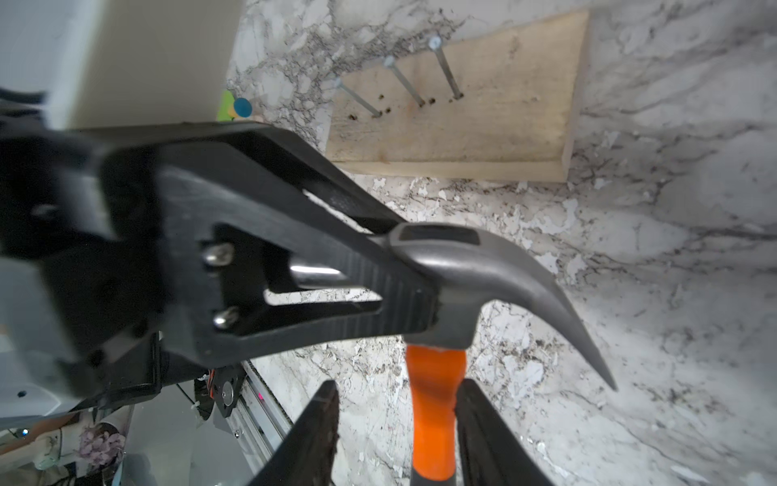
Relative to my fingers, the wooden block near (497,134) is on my right.
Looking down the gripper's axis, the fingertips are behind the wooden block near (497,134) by 11 centimetres.
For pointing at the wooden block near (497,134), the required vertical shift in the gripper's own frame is up.
